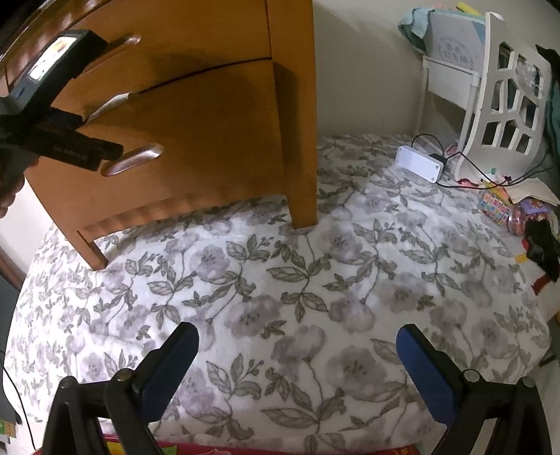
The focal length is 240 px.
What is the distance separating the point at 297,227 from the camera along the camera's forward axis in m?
0.403

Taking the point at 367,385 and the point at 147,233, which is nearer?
the point at 367,385

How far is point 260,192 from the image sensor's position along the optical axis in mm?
346

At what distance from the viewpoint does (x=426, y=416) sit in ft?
0.568

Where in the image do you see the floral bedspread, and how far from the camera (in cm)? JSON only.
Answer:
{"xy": [330, 272], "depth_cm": 33.9}

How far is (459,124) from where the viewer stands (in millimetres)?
638

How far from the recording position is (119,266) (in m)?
0.395

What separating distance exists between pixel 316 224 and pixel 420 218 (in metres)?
0.204

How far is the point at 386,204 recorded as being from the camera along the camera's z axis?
431mm

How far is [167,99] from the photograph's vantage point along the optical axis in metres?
0.218

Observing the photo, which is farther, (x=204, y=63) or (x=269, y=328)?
(x=269, y=328)

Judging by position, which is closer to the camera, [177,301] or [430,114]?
[177,301]

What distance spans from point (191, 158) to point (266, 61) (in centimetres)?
14.6

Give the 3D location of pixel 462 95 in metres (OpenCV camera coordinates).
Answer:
(0.468, -0.375, 0.421)

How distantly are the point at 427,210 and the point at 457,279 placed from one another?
0.164 meters

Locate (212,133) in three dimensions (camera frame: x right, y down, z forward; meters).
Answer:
(-0.081, -0.112, 0.259)

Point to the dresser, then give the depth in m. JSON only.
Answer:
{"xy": [214, 117], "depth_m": 0.245}

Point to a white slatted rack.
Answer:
(504, 98)

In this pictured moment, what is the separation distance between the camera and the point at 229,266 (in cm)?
36.6

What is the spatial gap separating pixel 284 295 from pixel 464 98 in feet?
2.168
